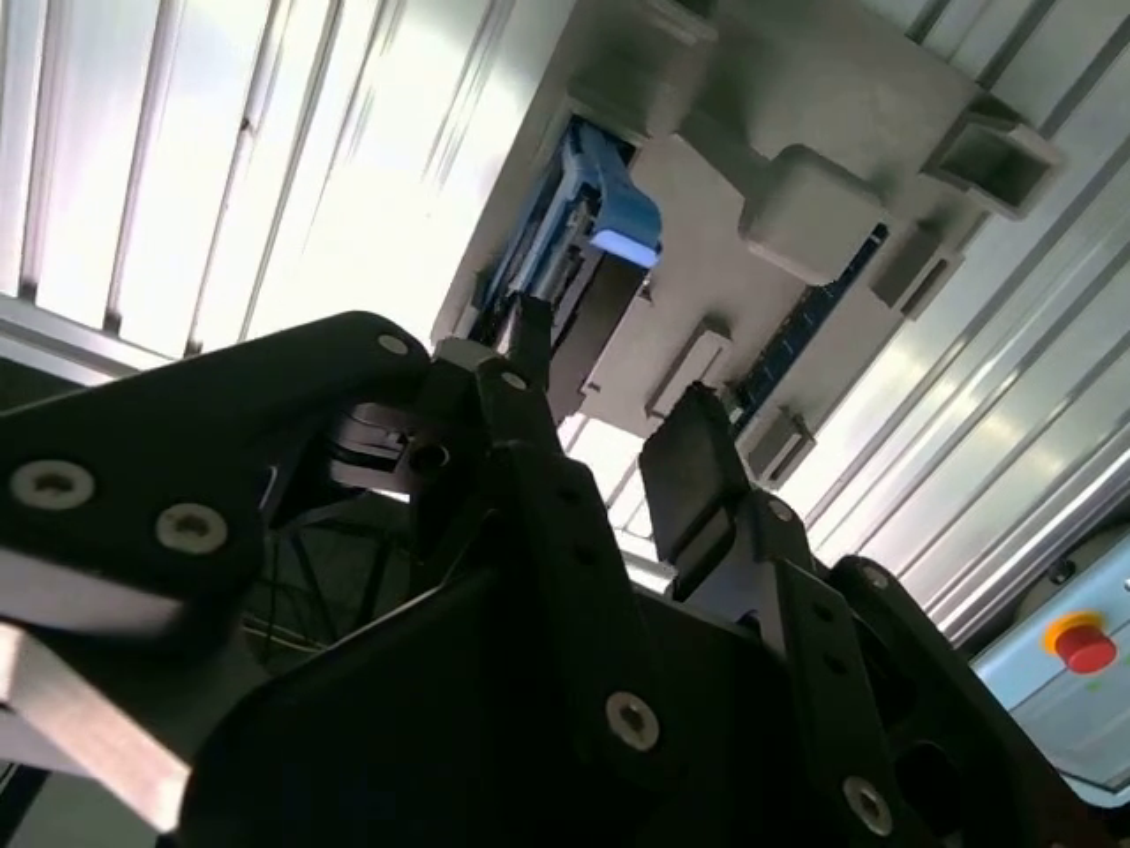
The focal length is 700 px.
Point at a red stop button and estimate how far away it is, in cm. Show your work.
Position in the image: (1084, 645)
Endpoints: (1066, 666), (1102, 634)
Size in the image = √((1102 − 1066)² + (666 − 634)²) = 48 px
Real size ≈ 2.7 cm
Distance = focal length × real size ÷ size in the image = 700 × 2.7 ÷ 48 = 39.4 cm
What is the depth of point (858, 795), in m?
0.07
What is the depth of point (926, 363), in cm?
37.4
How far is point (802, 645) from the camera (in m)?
0.08
